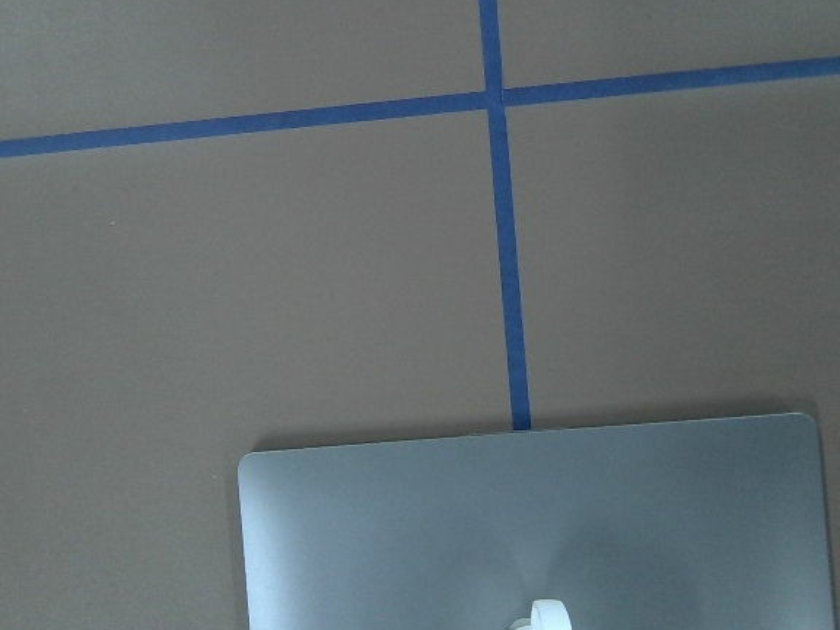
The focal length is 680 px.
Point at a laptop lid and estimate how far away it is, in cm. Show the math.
Pixel: (492, 528)
Edge pixels: (245, 566), (825, 528)
Size in pixels = sqrt((825 - 245)^2 + (566 - 528)^2) = 581 px
Physical size ≈ 30.4 cm
Depth = focal length * physical size / size in pixels = 680 * 30.4 / 581 = 35.6 cm
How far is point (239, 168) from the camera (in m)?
0.379
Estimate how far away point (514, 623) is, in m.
0.357
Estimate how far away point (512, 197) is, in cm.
36.8
